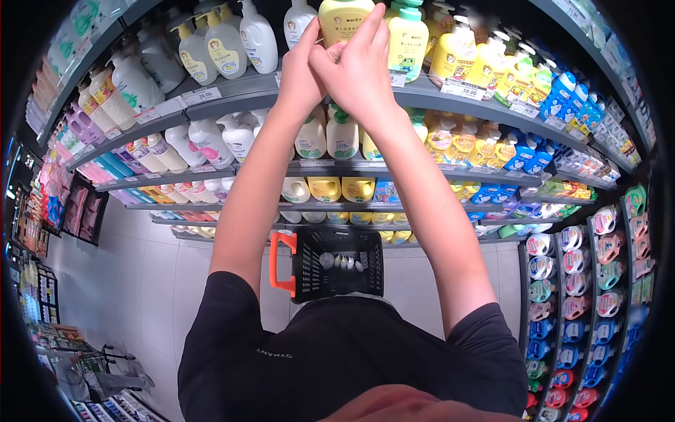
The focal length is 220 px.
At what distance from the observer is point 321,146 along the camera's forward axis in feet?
1.95

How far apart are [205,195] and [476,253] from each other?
1102 millimetres

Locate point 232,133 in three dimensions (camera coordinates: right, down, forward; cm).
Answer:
(-28.0, -20.6, 51.7)

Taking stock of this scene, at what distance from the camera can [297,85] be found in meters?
0.24

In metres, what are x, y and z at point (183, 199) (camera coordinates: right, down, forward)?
(-0.800, -0.048, 0.944)

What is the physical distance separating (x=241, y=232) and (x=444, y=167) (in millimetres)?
590

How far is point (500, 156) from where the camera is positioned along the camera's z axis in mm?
537

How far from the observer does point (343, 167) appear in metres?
0.64

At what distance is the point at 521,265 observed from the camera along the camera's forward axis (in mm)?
1528

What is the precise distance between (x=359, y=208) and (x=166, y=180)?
0.88 meters

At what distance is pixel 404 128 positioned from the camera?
0.742ft

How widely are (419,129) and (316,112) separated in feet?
0.86

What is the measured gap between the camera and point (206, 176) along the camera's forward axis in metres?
0.70

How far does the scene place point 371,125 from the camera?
22.6 centimetres

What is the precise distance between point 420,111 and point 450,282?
0.40 meters

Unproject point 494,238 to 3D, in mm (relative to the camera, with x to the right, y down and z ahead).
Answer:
(1461, 269, 1567)

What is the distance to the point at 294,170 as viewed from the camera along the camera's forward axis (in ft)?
2.12
